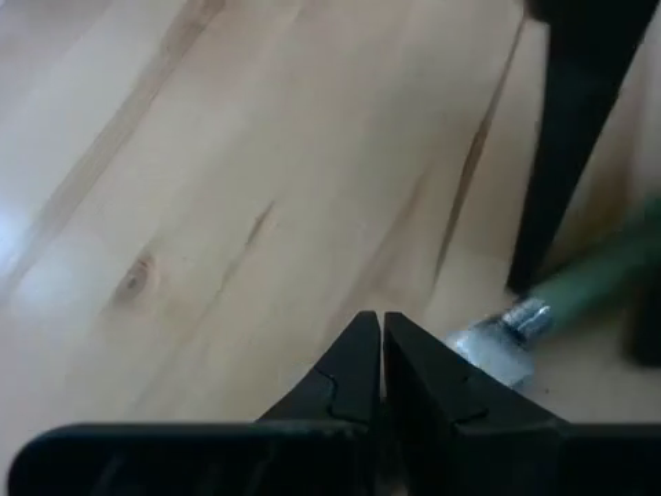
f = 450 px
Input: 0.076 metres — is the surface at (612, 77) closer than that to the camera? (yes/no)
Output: No
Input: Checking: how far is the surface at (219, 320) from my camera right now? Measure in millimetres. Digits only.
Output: 127
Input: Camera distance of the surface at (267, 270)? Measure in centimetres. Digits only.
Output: 13
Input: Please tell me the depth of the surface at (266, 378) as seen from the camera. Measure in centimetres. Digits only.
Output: 12
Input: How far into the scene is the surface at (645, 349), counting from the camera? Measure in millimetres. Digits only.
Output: 107
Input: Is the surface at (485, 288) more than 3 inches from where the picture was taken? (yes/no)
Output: Yes
